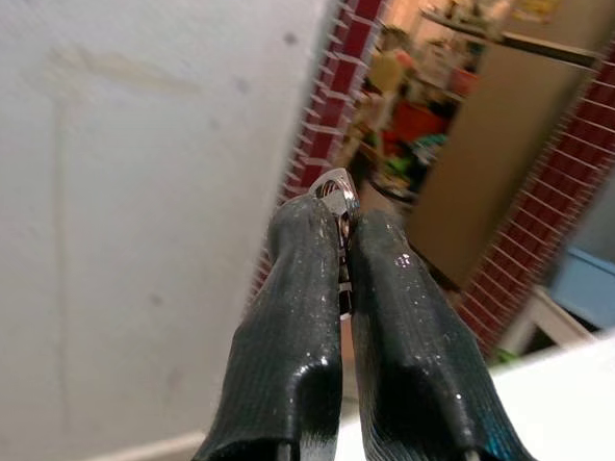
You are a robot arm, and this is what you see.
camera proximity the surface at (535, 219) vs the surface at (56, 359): the surface at (56, 359)
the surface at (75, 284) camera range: 61.6 centimetres
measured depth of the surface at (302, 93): 60.4 centimetres
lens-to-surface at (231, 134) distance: 60.0 centimetres
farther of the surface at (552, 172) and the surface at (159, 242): the surface at (552, 172)
